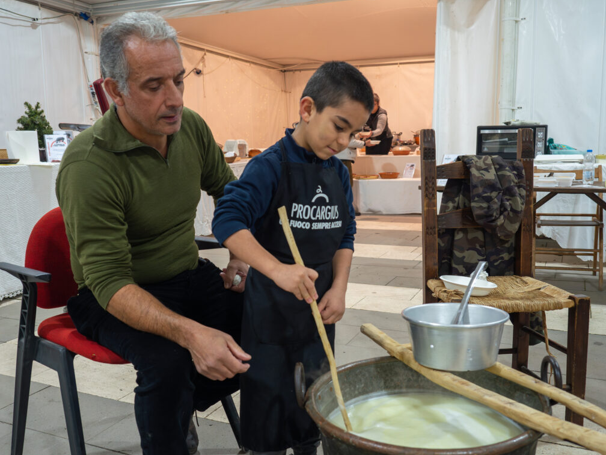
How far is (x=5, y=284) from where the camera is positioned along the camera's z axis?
349 centimetres

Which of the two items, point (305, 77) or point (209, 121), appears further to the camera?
point (305, 77)

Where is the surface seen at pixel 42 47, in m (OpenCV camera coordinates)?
(-2.87, -1.99, 5.71)

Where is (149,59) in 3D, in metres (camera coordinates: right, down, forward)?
(-0.38, -0.41, 1.28)

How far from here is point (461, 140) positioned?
5.05 meters

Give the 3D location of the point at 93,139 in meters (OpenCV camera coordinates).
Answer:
(-0.55, -0.23, 1.35)

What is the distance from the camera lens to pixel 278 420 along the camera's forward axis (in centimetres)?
136

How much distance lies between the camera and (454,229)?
2.13 meters

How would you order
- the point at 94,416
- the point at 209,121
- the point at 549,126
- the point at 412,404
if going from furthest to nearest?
the point at 209,121 → the point at 549,126 → the point at 94,416 → the point at 412,404

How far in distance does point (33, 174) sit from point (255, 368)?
290 centimetres

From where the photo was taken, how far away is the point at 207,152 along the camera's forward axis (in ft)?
5.51

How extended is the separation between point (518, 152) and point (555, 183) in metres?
1.53

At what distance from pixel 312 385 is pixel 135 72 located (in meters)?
0.86

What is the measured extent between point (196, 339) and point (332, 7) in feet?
21.4

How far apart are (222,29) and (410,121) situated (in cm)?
455

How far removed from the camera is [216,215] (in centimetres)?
124

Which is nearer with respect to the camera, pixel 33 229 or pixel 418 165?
pixel 33 229

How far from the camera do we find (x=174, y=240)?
4.98ft

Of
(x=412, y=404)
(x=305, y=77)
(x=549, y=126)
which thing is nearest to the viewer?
(x=412, y=404)

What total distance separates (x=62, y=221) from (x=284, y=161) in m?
0.77

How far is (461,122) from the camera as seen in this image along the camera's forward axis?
504cm

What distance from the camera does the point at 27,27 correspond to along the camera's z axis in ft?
18.1

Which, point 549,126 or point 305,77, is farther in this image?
point 305,77
